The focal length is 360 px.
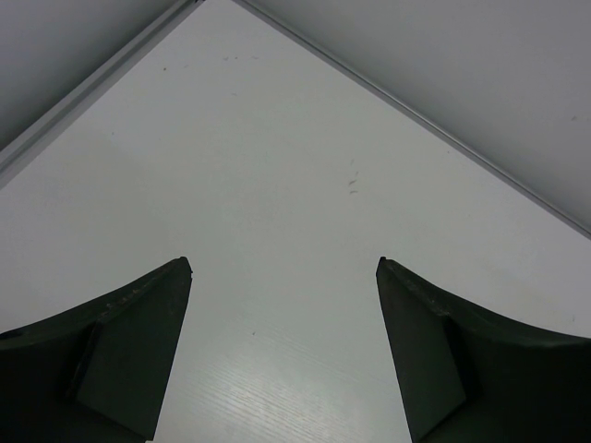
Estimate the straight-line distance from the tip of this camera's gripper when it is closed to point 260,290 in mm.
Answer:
287

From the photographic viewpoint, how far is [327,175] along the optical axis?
541 mm

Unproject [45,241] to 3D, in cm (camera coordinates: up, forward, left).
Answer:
(-2.0, 36.3, 25.7)

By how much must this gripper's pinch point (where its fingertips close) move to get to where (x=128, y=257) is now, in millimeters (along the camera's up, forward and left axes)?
(-19, 238, 176)

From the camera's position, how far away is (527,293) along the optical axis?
600 mm

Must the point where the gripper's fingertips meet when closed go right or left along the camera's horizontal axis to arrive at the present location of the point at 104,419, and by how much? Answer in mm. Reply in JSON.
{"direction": "left", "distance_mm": 39}

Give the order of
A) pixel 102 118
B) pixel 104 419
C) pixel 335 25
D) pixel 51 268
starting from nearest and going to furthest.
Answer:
pixel 104 419 < pixel 51 268 < pixel 102 118 < pixel 335 25

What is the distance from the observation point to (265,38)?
2.032 feet

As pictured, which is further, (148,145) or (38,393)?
(148,145)

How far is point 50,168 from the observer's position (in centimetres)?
39.4

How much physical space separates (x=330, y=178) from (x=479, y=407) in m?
0.48

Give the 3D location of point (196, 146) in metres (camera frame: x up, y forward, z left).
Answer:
(0.100, 0.476, 0.135)

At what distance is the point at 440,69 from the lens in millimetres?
664

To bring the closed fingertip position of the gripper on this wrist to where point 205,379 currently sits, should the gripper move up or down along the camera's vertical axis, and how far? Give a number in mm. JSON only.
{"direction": "down", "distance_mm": 142}

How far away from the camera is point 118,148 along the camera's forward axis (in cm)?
43.4

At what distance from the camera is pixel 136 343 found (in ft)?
0.33

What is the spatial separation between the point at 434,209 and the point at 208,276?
38.7 cm

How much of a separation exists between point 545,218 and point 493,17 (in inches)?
15.39

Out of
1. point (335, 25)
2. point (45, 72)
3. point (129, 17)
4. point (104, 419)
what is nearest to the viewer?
point (104, 419)

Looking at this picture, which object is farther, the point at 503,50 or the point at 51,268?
the point at 503,50

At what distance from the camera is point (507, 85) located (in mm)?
645

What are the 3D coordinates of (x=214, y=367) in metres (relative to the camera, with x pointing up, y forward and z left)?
(-0.151, 0.374, 0.087)

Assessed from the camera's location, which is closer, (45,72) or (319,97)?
(45,72)

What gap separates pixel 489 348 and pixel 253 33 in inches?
25.85

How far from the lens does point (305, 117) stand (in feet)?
1.88

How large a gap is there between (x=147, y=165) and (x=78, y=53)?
23.3 centimetres

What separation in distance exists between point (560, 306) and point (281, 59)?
0.64 meters
